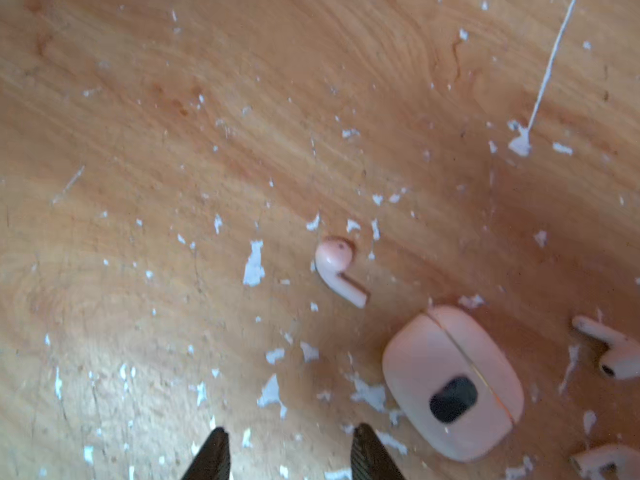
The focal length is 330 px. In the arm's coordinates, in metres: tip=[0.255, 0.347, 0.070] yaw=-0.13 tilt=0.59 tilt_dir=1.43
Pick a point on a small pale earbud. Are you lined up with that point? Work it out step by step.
Small pale earbud: pixel (629, 359)
Going straight down, the gripper lands at: (294, 395)
Gap right in the picture ~ 0.146 m
Gap up in the picture ~ 0.017 m
Picture right, in the arm's axes = (cos(yaw), sin(yaw)) = (cos(-0.13), sin(-0.13)) = (0.992, -0.130)
Picture up, in the arm's axes = (-sin(yaw), cos(yaw)) = (0.130, 0.992)
Move = gap right * picture right + gap up * picture up = 0.146 * (0.992, -0.130) + 0.017 * (0.130, 0.992) = (0.147, -0.002) m
Target = tip + move = (0.255, 0.347) + (0.147, -0.002) = (0.402, 0.345) m
Length of the move = sqrt(0.147**2 + (-0.002)**2) = 0.147 m
Lined up (within 0.02 m)? 0.147 >= 0.02, so no
